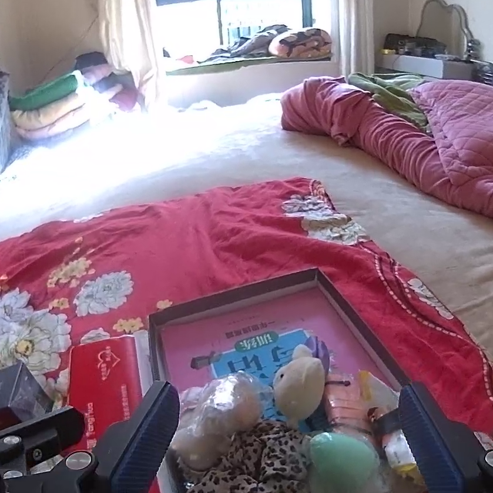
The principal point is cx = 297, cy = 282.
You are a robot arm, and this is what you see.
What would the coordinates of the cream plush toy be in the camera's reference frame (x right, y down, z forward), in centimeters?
(0.6, 6.5, 27.0)
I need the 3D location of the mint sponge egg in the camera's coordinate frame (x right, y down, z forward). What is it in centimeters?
(3.4, 11.4, 22.2)
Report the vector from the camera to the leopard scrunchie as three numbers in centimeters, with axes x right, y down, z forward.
(-2.4, 13.2, 23.3)
